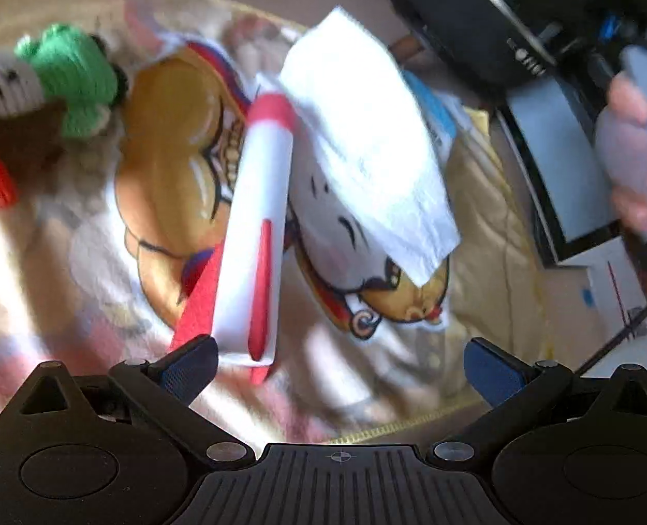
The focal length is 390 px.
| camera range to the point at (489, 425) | 68 mm |
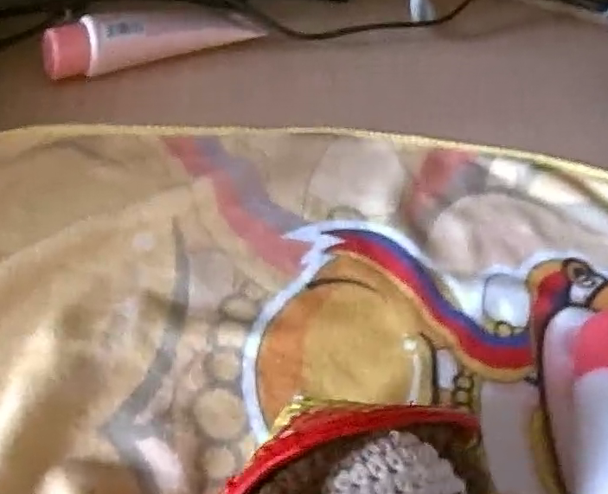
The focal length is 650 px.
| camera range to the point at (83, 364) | 213 mm |
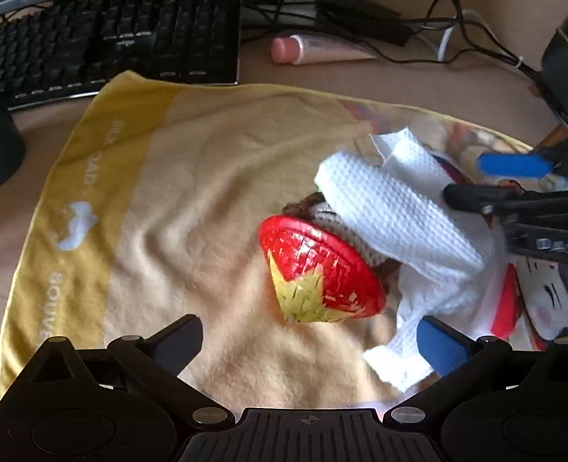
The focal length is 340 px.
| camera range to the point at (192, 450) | 50 mm |
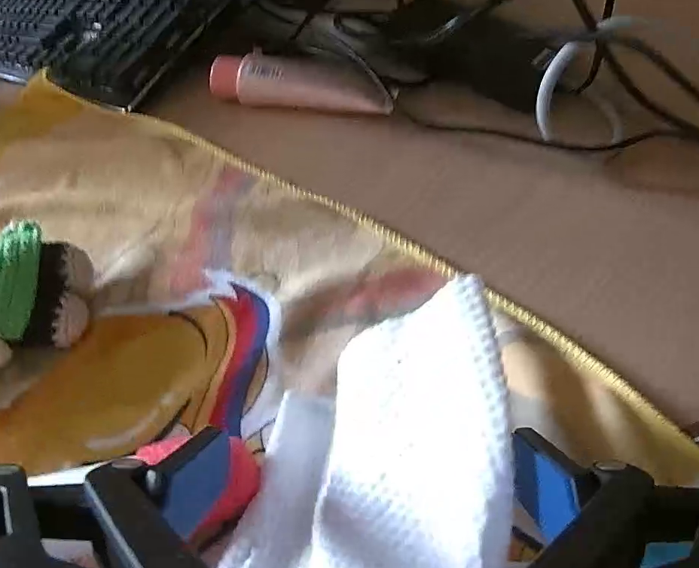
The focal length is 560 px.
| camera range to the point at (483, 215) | 264 mm |
